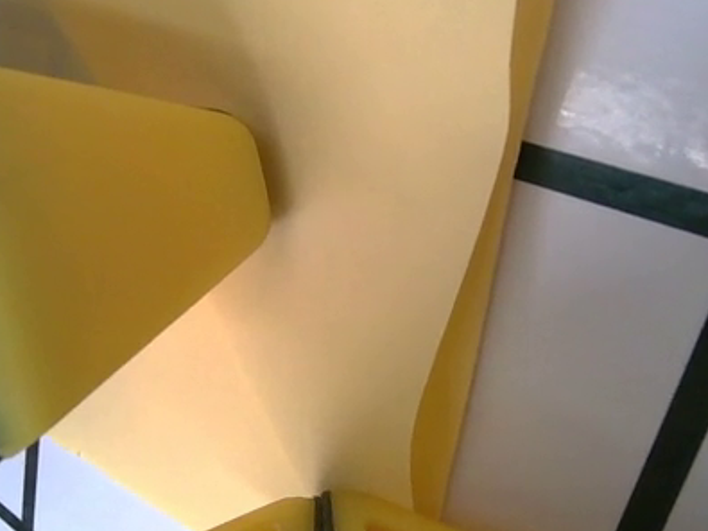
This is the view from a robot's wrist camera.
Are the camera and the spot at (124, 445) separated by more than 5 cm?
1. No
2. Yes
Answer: 2
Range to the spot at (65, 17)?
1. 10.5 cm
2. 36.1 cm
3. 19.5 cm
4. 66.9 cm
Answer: 1
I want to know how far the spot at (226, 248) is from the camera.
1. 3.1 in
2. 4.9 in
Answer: 1
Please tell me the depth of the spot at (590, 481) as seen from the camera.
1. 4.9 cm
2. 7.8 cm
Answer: 2
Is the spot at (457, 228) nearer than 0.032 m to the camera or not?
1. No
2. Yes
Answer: 1
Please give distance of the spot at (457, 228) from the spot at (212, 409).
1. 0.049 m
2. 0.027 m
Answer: 1
